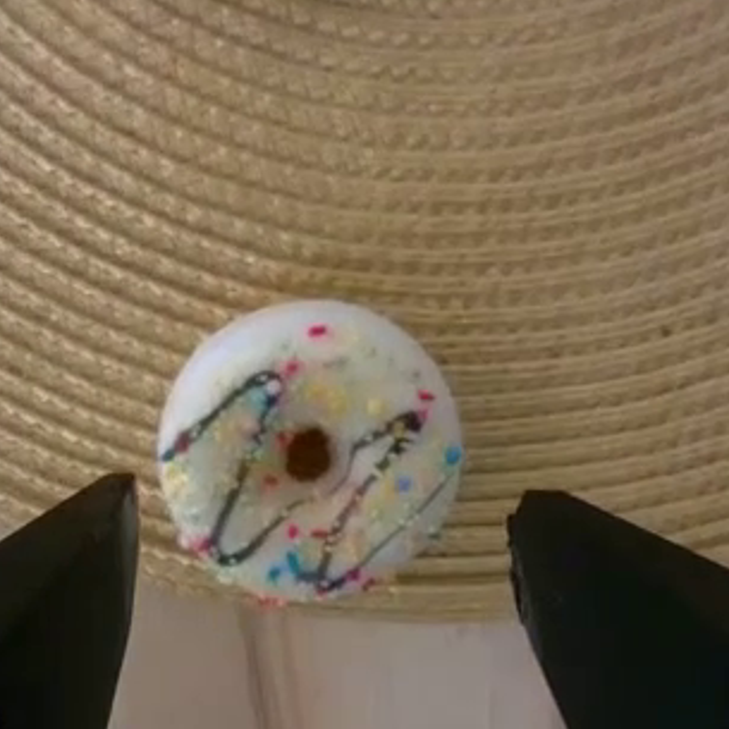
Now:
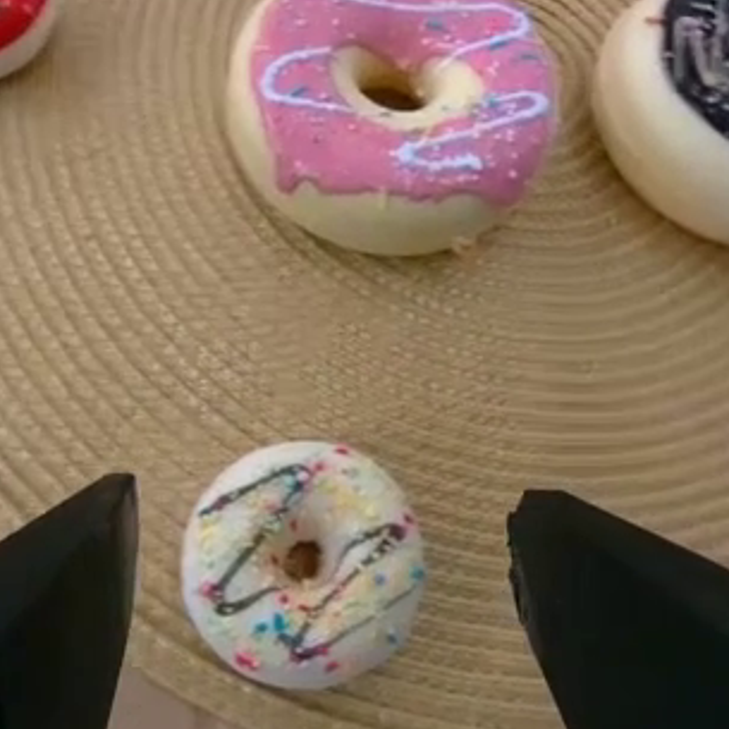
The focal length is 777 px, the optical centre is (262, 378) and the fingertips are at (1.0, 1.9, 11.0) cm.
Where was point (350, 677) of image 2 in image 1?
[393, 574]
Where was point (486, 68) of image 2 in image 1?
out of view
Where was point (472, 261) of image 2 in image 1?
out of view
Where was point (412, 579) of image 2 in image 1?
[445, 468]
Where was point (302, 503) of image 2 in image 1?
[283, 416]
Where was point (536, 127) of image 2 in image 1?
out of view
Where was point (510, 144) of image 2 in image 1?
out of view
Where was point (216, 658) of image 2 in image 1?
[236, 588]
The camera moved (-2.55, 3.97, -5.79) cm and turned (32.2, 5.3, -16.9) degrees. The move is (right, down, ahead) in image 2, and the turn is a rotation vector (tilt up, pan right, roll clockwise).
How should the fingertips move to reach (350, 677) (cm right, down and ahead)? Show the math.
In image 1: (393, 574)
Lens distortion: small
Without the rotation = (393, 574) rotated by (-32.2, -5.3, 16.9) degrees = (187, 1216)
Disparity in y = 1216 - 677 = 539 px
Pixels from centre = 1216 - 378 = 838 px
Depth = (focal length · move down - pixels from centre · move ahead) / disparity = (777 · 3.97 - 838 · (-5.79)) / 539 = (3084.69 - (-4852.02)) / 539 = 7936.71 / 539 = 14.7 cm
Right of the camera = (x - centre x) · depth / focal length = (350 - 262) · 14.7 / 777 = 1.7 cm
Down from the camera = (y - centre y) · depth / focal length = (677 - 378) · 14.7 / 777 = 5.7 cm
From the fingertips = (right, down, depth) - fingertips = (1.7, 5.7, 14.7) - (1.0, 1.9, 11.0) = (0.7, 3.8, 3.7) cm
Is that point where the fingertips would close? no
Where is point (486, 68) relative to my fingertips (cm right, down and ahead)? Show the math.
In image 1: out of view, so can't triangulate
Depth ≈ 18.2 cm
Right of the camera = (x - centre x) · depth / focal length = (486 - 262) · 18.2 / 777 = 5.2 cm
Down from the camera = (y - centre y) · depth / focal length = (68 - 378) · 18.2 / 777 = -7.3 cm
From the fingertips = (right, down, depth) - fingertips = (5.2, -7.3, 18.2) - (1.0, 1.9, 11.0) = (4.2, -9.2, 7.2) cm
Is that point where the fingertips would close? no
